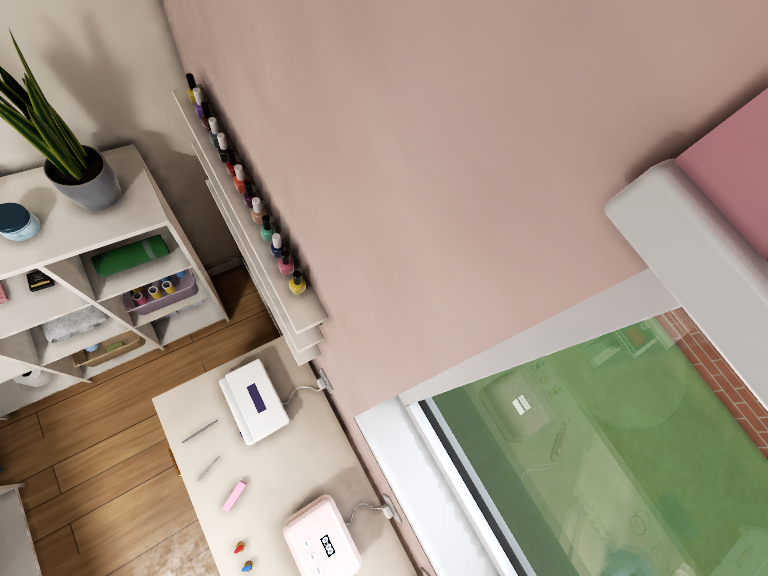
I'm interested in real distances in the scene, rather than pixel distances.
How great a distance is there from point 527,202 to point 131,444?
229.0cm

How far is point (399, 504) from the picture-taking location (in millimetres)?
1054

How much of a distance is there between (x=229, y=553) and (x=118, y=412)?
1.171 meters

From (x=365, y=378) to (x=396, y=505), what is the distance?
1.944 ft

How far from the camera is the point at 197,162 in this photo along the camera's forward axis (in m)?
1.474

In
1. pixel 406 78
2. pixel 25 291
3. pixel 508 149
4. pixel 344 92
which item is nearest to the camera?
pixel 508 149

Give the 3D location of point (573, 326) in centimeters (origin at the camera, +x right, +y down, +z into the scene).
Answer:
(21.0, 4.3, 41.0)

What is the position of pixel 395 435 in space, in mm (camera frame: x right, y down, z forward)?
(34, 436, 1095)

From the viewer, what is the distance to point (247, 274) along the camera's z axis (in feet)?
7.586

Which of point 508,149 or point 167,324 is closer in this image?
point 508,149

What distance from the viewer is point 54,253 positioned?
106.1 cm

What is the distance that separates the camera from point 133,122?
120.0 cm

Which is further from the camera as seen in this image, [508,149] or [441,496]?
[441,496]

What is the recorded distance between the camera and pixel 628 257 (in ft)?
0.547

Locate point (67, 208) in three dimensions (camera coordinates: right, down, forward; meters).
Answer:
(-0.956, -0.240, 1.118)

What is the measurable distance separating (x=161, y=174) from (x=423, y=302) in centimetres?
146.7

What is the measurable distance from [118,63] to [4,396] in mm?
1722

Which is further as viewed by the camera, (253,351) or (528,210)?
(253,351)

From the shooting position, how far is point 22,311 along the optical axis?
4.293 feet

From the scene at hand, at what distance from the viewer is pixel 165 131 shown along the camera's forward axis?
4.219 feet

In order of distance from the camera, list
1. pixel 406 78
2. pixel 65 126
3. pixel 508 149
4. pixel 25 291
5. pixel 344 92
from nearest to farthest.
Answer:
pixel 508 149 < pixel 406 78 < pixel 344 92 < pixel 65 126 < pixel 25 291

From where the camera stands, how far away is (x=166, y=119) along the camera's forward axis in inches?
49.21

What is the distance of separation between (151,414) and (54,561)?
0.671 metres
